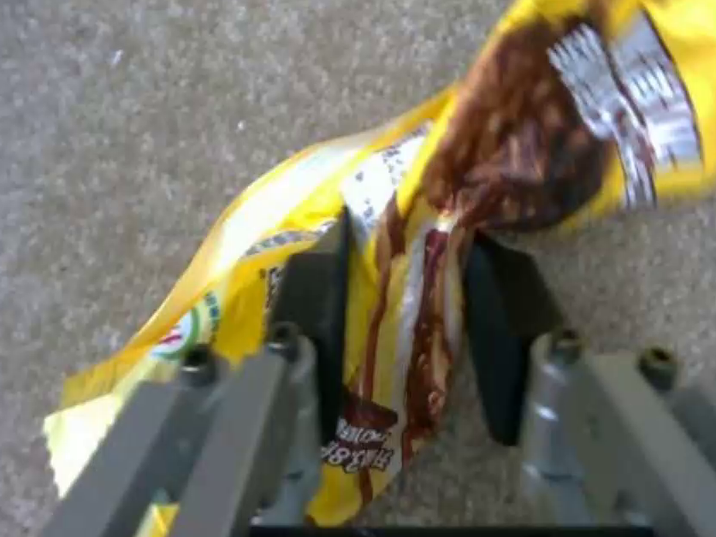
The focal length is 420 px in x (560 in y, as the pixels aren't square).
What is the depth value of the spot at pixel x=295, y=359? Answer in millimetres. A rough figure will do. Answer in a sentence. The distance from the camera to the spot at pixel x=295, y=359 is 79 mm.
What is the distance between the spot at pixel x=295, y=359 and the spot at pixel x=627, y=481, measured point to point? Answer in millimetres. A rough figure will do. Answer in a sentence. The Euclidean distance from the spot at pixel x=295, y=359 to the spot at pixel x=627, y=481 measures 55 mm.
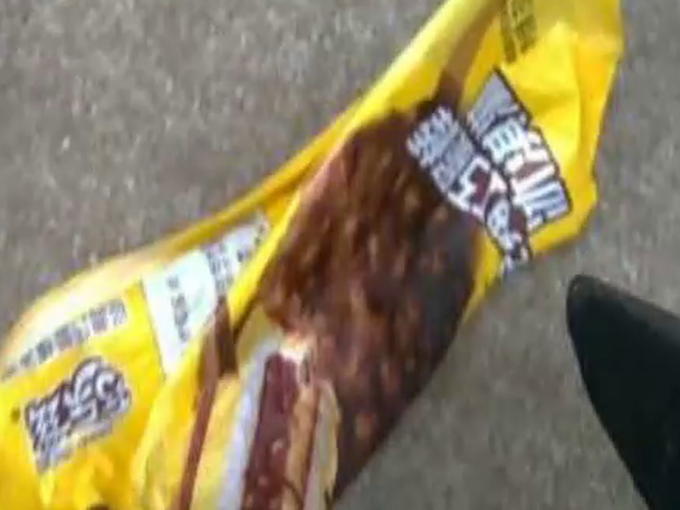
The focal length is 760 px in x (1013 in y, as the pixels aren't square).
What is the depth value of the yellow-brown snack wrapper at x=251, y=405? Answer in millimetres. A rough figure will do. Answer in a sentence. The distance from the camera to the yellow-brown snack wrapper at x=251, y=405 is 165 mm.
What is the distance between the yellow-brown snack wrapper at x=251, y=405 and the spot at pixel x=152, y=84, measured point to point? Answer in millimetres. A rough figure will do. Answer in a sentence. The Euclidean distance from the yellow-brown snack wrapper at x=251, y=405 to the spot at pixel x=152, y=84 measures 77 mm.
